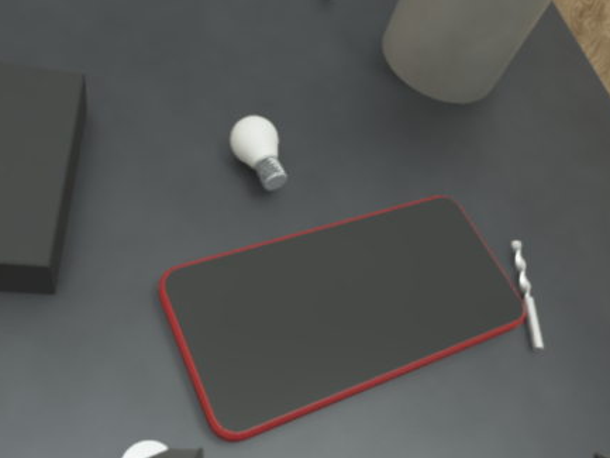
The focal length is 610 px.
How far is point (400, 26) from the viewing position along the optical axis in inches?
13.89

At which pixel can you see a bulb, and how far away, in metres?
(258, 150), 0.283 metres

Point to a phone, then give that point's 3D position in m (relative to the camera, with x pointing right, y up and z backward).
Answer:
(333,312), at (0.012, -0.035, -0.257)

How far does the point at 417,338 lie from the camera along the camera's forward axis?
259 mm

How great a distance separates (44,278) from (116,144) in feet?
0.28

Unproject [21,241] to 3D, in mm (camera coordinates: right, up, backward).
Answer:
(-103, -5, -223)

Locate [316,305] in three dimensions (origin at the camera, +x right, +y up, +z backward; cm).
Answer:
(0.5, -3.2, -25.6)

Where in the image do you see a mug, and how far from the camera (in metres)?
(476, 0), 0.311 metres

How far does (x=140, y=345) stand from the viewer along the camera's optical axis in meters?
0.24

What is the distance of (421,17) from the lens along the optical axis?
335mm

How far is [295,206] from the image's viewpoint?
293 millimetres

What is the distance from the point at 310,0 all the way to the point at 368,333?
0.746ft

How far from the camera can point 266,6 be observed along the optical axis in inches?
14.62

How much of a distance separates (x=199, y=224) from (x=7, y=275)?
0.08 m

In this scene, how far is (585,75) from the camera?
415 millimetres

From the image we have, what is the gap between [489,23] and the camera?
0.32m
